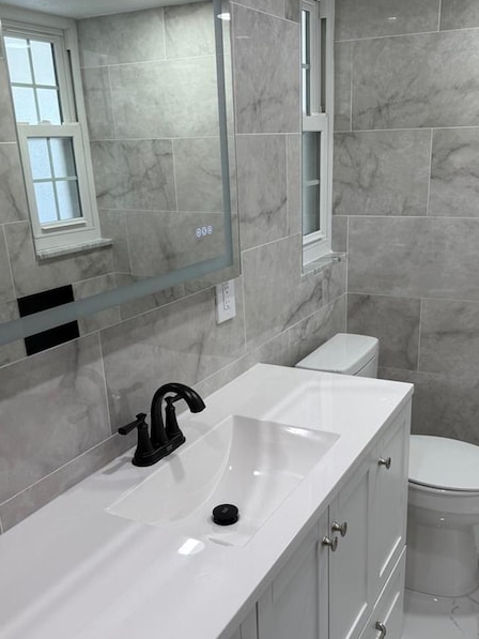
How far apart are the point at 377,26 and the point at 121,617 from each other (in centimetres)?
233

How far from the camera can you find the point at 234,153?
5.98ft

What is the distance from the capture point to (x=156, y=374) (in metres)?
1.65

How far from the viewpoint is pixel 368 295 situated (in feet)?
9.21

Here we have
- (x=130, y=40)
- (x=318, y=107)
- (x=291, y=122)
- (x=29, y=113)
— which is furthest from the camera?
(x=318, y=107)

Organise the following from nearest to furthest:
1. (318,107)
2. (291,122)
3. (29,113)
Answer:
(29,113), (291,122), (318,107)

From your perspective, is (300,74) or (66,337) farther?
(300,74)

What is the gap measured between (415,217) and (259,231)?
877mm

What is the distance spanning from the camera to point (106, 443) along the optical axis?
1489mm

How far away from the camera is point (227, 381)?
1.96 m

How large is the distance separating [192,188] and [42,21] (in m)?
0.56

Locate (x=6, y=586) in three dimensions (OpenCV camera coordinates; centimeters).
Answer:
(-40, 45, 108)

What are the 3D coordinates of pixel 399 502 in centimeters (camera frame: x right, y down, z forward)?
(49, 56, 191)

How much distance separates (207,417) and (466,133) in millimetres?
1543

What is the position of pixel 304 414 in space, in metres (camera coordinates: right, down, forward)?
(0.17, 0.25, 1.69)

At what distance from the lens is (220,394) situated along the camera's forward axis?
74.2 inches

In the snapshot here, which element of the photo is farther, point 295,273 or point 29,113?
point 295,273

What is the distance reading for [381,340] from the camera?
2.83 metres

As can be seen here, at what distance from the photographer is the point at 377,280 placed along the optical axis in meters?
2.77

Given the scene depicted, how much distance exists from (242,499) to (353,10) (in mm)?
1968

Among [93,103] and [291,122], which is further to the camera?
[291,122]

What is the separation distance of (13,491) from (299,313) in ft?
4.52

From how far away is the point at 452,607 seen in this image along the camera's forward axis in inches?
87.9
